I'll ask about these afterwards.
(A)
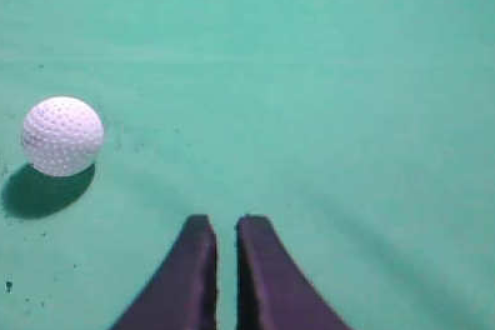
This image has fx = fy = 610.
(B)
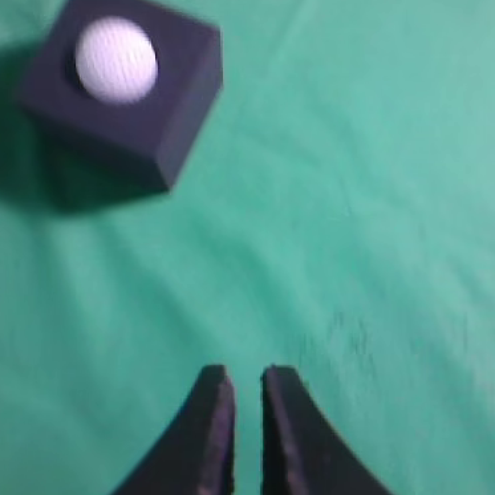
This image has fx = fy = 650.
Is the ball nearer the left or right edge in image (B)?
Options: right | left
left

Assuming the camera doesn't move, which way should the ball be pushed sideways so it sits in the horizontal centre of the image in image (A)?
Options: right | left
right

